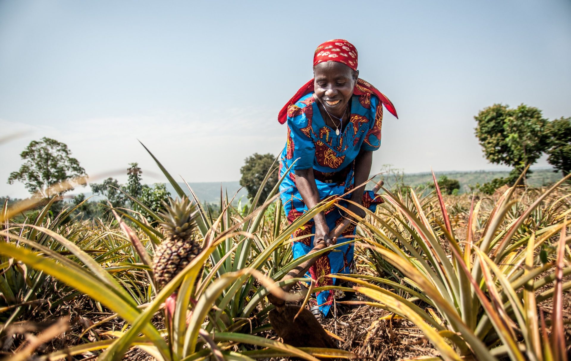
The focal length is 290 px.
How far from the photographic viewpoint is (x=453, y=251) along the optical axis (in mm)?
987

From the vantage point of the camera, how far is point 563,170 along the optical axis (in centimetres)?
1183

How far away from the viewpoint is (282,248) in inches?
95.2

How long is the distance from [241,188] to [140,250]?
53 cm

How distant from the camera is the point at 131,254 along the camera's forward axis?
236 cm

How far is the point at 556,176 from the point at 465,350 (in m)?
16.3

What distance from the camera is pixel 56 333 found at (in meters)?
0.66

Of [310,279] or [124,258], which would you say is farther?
[124,258]

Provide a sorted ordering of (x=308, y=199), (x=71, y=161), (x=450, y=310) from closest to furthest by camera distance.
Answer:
(x=450, y=310) → (x=308, y=199) → (x=71, y=161)

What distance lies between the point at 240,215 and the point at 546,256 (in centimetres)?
221

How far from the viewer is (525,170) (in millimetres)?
1187

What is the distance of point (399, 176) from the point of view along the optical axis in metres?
6.91

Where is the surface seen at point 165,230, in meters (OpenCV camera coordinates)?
(-0.55, 0.23, 1.34)

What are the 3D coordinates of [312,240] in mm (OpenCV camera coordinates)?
(205, 449, 2188)

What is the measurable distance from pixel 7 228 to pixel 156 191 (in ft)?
38.0

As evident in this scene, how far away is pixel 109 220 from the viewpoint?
16.3ft

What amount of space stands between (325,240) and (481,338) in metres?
0.86

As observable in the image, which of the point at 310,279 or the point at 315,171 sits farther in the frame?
the point at 315,171

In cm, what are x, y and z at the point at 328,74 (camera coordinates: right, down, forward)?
(28, -70, 192)

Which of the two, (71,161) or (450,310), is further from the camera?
(71,161)

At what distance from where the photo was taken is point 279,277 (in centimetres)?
147

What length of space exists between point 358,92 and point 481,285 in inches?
59.4

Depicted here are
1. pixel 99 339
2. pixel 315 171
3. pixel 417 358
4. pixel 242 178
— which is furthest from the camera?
pixel 242 178
